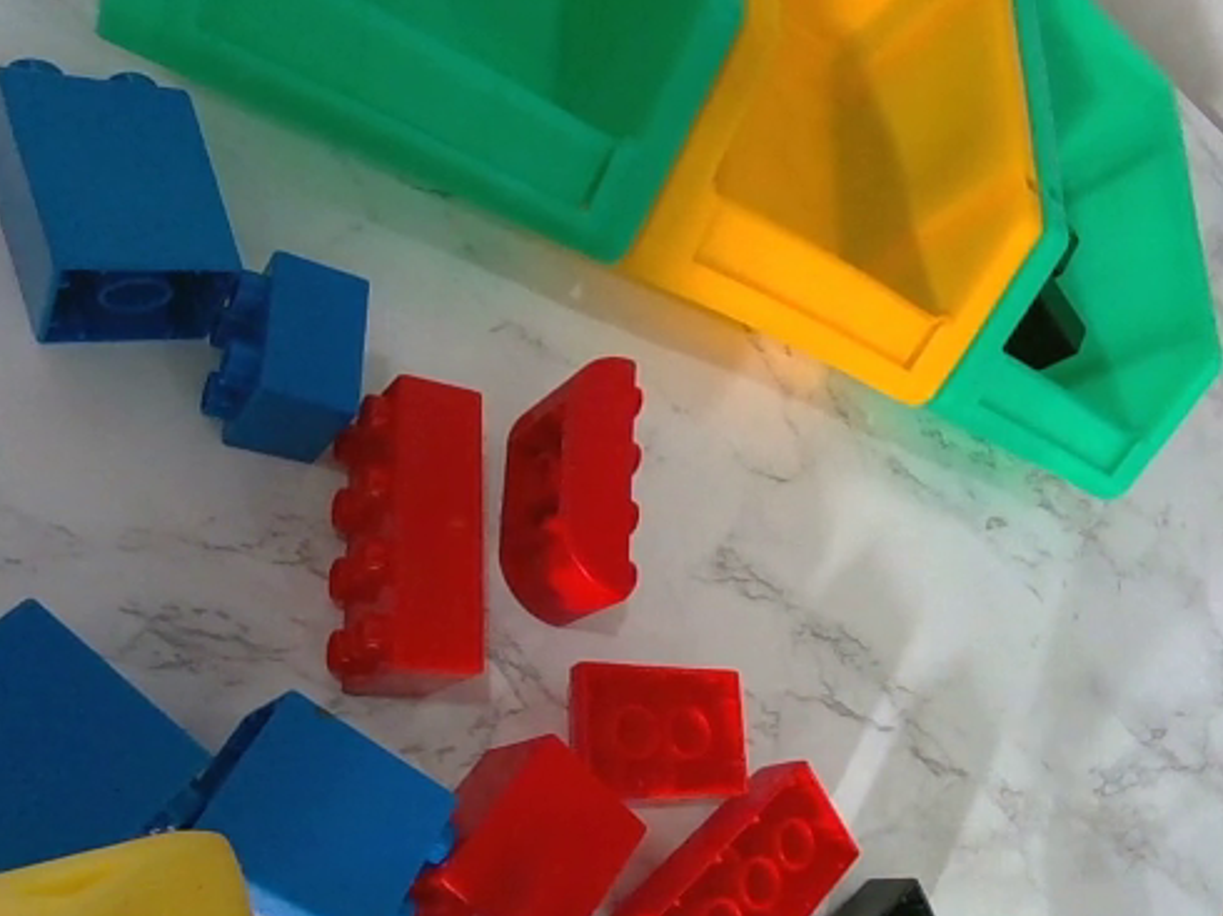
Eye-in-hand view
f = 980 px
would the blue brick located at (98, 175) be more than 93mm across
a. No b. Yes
a
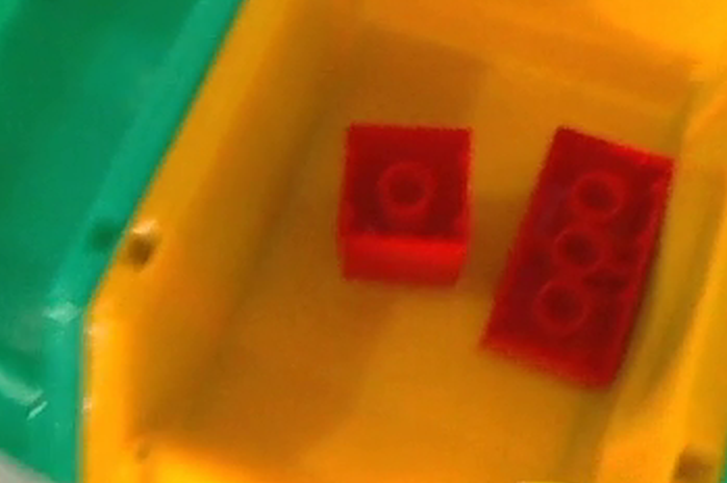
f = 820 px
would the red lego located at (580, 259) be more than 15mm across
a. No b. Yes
b
